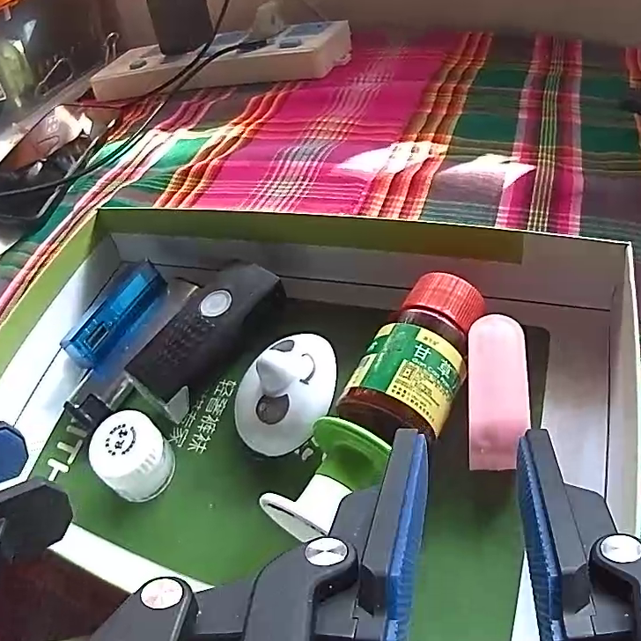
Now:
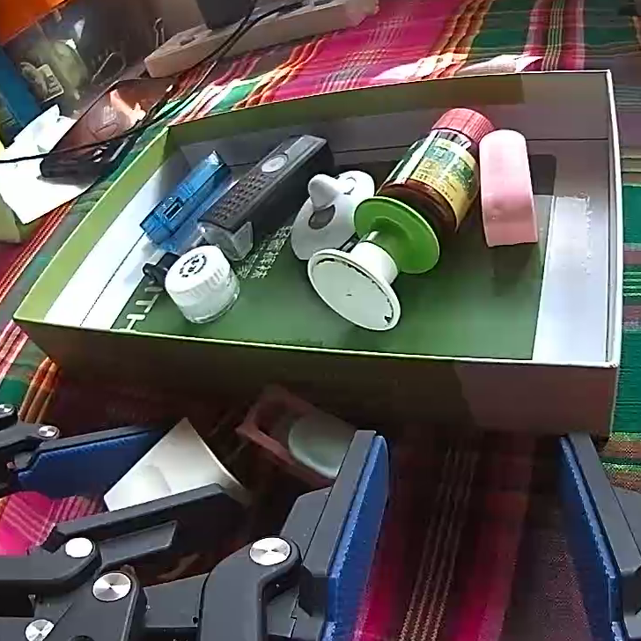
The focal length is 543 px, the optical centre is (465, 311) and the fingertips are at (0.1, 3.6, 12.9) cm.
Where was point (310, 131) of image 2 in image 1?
[259, 258]
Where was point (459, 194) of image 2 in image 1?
[441, 408]
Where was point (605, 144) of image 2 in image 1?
[607, 321]
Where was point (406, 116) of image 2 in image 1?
[374, 255]
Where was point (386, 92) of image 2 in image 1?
[353, 221]
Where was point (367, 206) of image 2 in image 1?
[328, 426]
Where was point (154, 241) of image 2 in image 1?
[77, 361]
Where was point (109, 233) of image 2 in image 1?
[30, 341]
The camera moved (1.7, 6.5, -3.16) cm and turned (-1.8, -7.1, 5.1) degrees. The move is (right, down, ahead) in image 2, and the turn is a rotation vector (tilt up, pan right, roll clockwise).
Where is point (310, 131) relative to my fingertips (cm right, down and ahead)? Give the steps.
Match in image 1: (259, 258)
Lens distortion: too large to triangulate
Depth ≈ 25.4 cm
Right of the camera ≈ -7.8 cm
Down from the camera ≈ -9.0 cm
From the fingertips = (right, down, depth) − fingertips = (-7.8, -9.0, 25.4) − (0.1, 3.6, 12.9) = (-7.9, -12.6, 12.5) cm
If I closed now, would that point be between the fingertips? no
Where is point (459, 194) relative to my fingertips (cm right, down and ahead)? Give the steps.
Match in image 1: (441, 408)
Lens distortion: small
With the camera's turn undone = (441, 408) rotated by (1.8, 7.1, -5.1) degrees = (516, 390)
Parallax in y = 390 − 194 = 196 px
Pixels from centre = 390 − 311 = 79 px
Depth = (focal length × move down − pixels from centre × move ahead) ÷ parallax = (543 × 6.5 − 79 × (-3.16)) ÷ 196 = (3529.5 − (-249.64)) ÷ 196 = 3779.14 ÷ 196 = 19.3 cm
Right of the camera = (x − centre x) × depth ÷ focal length = (459 − 465) × 19.3 ÷ 543 = -0.2 cm
Down from the camera = (y − centre y) × depth ÷ focal length = (194 − 311) × 19.3 ÷ 543 = -4.2 cm
From the fingertips = (right, down, depth) − fingertips = (-0.2, -4.2, 19.3) − (0.1, 3.6, 12.9) = (-0.3, -7.8, 6.4) cm
If I closed now, would that point be between the fingertips? no
